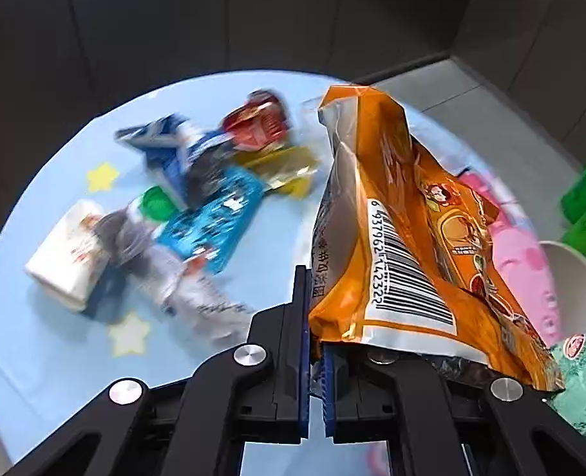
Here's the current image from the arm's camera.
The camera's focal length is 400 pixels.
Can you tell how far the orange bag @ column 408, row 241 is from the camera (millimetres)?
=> The depth of the orange bag @ column 408, row 241 is 103 millimetres.
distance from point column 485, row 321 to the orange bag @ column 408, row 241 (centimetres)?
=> A string stretched from point column 485, row 321 to the orange bag @ column 408, row 241 would measure 3.4 centimetres.
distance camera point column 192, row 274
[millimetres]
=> Point column 192, row 274 has a depth from the camera of 289 millimetres.
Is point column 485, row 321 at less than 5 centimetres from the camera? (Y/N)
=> N
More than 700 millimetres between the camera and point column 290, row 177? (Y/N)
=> N
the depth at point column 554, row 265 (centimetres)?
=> The camera is separated from point column 554, row 265 by 50.6 centimetres.
